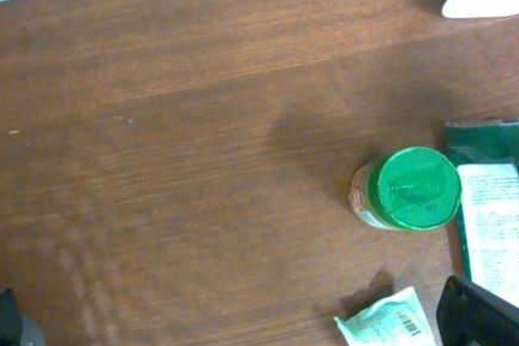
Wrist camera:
From fingertips to the pale green printed packet located at <388, 333>, what's the distance, in cm? Just the number. 30.4
